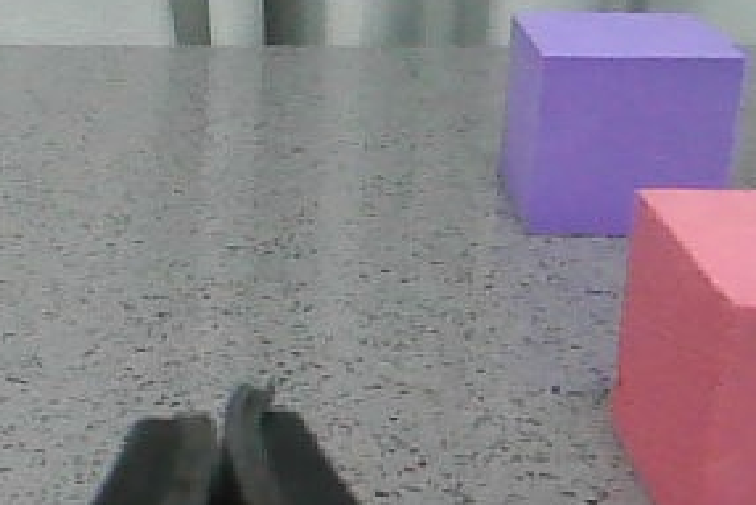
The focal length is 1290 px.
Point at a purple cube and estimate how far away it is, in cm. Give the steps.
Position in the image: (619, 99)
Opposite edges: (507, 121), (737, 127)
Size in the image = sqrt((737 - 507)^2 + (127 - 121)^2) = 230 px
Physical size: about 7.2 cm
Depth = focal length * physical size / size in the image = 1290 * 7.2 / 230 = 40.4 cm
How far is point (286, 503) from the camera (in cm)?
9.8
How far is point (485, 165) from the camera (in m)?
0.478
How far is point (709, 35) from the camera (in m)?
0.416
